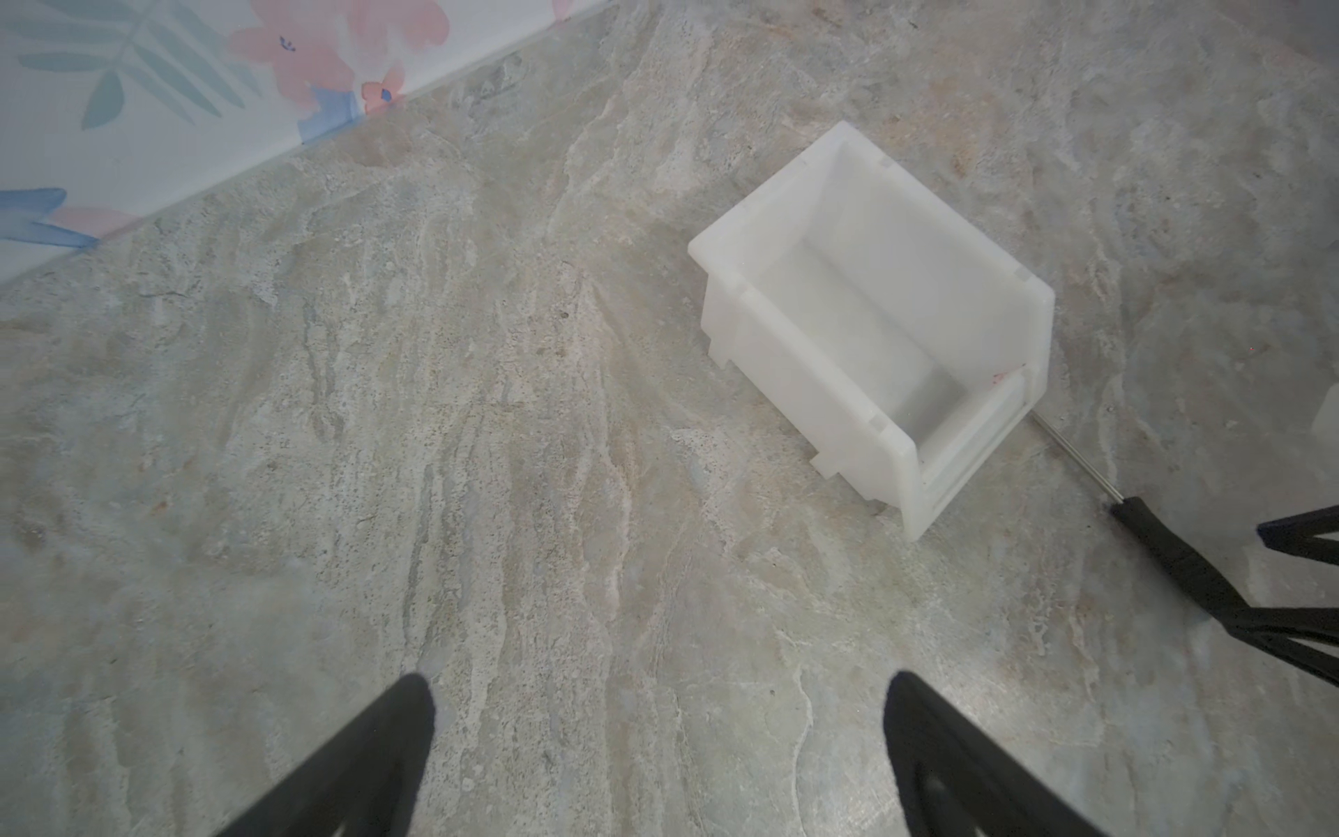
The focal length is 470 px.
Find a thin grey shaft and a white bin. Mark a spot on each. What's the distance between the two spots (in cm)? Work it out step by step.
Thin grey shaft: pixel (1039, 420), depth ~ 28.2 cm
White bin: pixel (881, 318), depth ~ 30.0 cm
Offset across the image ~ 10.7 cm
Depth offset = 30.0 - 28.2 = 1.8 cm
Straight-line distance = sqrt(offset across the image**2 + depth offset**2) = sqrt(10.7**2 + 1.8**2) = 10.9 cm
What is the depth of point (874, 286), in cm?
29.5
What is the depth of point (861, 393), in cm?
21.3
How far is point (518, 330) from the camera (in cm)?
30.1
